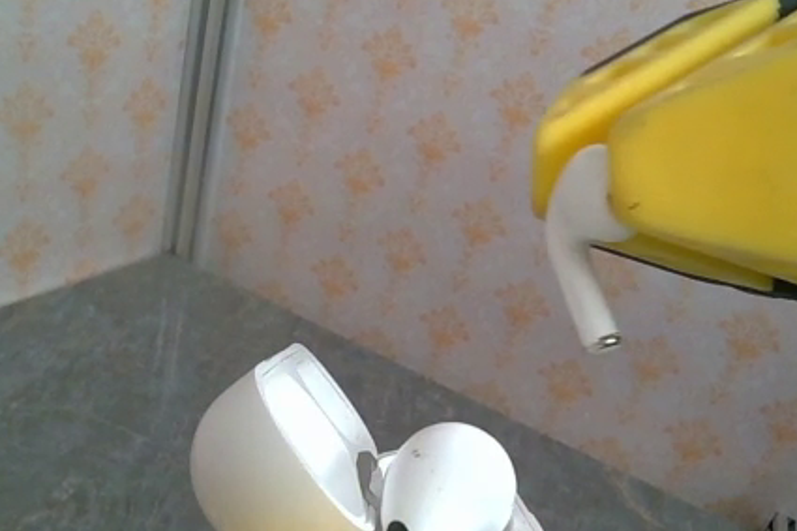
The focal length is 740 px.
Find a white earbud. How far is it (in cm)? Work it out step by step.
Location: (451, 477)
Endpoints: (383, 494), (514, 494)
Size in pixels = 514 − 383 = 131 px
True size ≈ 1.5 cm
Distance from the camera = focal length × true size / size in pixels = 740 × 1.5 / 131 = 8.5 cm
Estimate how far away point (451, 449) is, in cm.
8.6
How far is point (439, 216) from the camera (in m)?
0.762
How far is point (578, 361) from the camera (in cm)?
75.9
